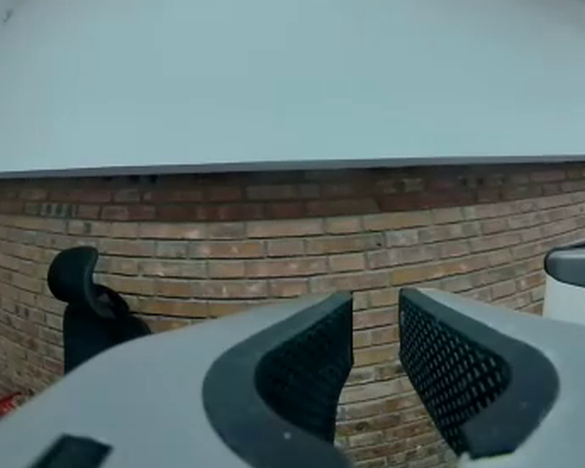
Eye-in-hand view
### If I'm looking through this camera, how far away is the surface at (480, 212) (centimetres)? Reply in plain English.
It's about 76.2 cm away.

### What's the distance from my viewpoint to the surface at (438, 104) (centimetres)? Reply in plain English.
Around 65.0 cm.

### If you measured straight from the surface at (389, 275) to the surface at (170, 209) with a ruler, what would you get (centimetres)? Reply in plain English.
They're about 73.0 cm apart.

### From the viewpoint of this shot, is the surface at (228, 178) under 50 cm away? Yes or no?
No.

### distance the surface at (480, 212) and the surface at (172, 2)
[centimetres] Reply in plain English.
approx 145.4 cm

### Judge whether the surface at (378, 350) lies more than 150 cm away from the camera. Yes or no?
No.

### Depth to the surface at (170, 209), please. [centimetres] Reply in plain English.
Around 87.6 cm.

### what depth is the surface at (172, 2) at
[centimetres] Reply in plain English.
Roughly 77.9 cm from the viewpoint.

